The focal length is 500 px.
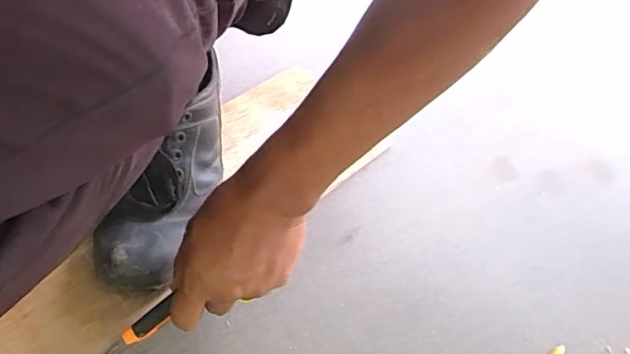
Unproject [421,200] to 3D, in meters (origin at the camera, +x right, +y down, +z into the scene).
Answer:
(0.120, 0.028, 0.616)

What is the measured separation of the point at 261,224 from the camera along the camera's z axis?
36.5 cm

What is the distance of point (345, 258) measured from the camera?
53.4 centimetres

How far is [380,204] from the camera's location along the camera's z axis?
597 millimetres

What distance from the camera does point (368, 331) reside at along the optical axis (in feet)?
1.60

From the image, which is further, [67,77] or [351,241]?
[351,241]

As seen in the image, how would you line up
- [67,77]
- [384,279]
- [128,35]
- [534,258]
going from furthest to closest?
[534,258] → [384,279] → [128,35] → [67,77]

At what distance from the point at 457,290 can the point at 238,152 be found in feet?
0.90

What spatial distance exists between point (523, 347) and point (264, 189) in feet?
1.06

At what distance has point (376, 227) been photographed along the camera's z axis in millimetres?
570

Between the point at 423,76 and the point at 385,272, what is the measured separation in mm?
257

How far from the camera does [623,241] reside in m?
0.62

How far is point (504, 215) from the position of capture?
0.62 metres

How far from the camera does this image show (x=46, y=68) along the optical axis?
0.555ft

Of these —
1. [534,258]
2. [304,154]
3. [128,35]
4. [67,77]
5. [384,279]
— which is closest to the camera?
[67,77]

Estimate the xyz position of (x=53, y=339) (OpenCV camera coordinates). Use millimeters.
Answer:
(-222, 139, 401)

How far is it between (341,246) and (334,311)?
7.5cm

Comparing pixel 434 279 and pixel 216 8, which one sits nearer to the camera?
pixel 216 8

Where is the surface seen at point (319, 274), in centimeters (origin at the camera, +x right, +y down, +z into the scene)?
(0.2, 9.8, 51.4)

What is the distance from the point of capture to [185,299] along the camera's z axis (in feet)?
1.23

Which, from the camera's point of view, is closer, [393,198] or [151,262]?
[151,262]

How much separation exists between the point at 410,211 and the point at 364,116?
11.09 inches

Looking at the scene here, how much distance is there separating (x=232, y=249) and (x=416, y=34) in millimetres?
188
